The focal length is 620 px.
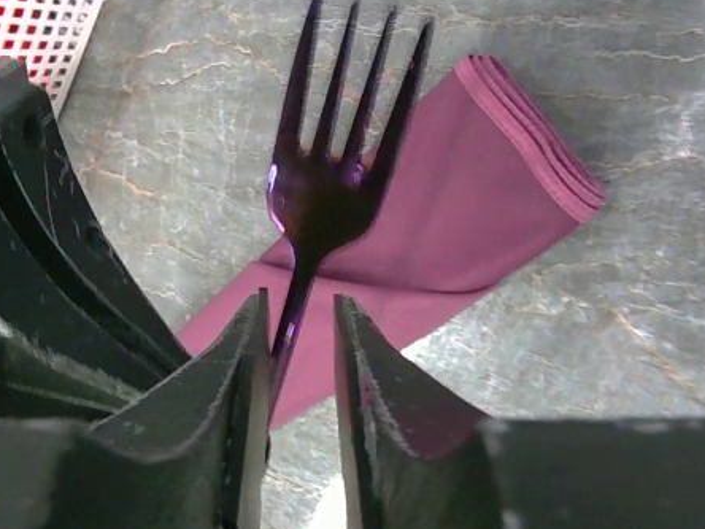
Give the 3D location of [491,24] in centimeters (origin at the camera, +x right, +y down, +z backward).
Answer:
(6.5, -11.2, -28.7)

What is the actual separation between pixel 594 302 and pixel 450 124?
10.2 centimetres

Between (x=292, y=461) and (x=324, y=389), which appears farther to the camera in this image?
(x=292, y=461)

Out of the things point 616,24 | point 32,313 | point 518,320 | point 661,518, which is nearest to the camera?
point 661,518

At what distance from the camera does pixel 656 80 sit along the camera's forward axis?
258 mm

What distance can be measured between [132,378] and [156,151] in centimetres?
28.6

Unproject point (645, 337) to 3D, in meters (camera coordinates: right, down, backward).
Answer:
(0.125, 0.031, -0.275)

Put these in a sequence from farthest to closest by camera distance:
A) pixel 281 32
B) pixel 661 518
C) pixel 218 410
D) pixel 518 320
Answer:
pixel 281 32 → pixel 518 320 → pixel 218 410 → pixel 661 518

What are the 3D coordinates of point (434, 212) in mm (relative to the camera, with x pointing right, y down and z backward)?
(39, -25, -301)

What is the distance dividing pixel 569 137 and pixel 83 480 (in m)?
0.272

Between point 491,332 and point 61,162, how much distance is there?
0.726ft

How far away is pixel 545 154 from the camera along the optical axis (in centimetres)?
26.6

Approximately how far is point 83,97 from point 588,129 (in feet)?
1.138

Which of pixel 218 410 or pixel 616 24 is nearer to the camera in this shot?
pixel 218 410

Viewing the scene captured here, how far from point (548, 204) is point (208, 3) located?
0.238m

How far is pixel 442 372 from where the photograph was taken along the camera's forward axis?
0.325 m

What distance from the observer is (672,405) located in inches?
10.79

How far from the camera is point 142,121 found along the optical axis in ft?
1.341

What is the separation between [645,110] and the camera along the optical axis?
0.858 feet

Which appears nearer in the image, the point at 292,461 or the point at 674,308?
the point at 674,308

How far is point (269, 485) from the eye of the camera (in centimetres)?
39.5

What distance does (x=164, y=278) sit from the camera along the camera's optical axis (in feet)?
1.368

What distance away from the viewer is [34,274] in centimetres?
13.5
